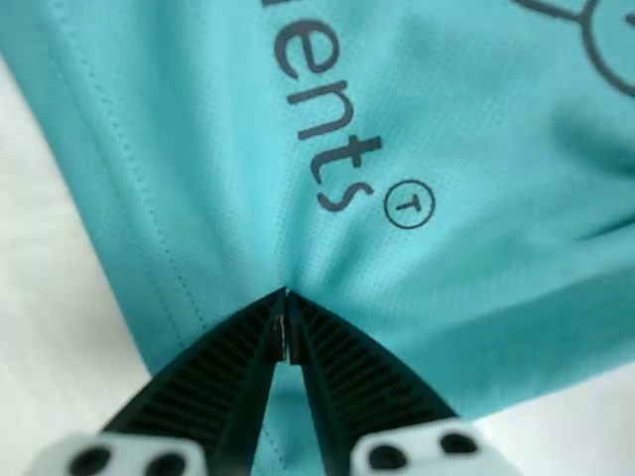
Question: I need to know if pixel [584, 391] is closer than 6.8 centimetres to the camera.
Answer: No

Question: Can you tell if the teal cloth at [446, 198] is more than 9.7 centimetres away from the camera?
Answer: Yes

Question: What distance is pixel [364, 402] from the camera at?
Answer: About 8.8 centimetres

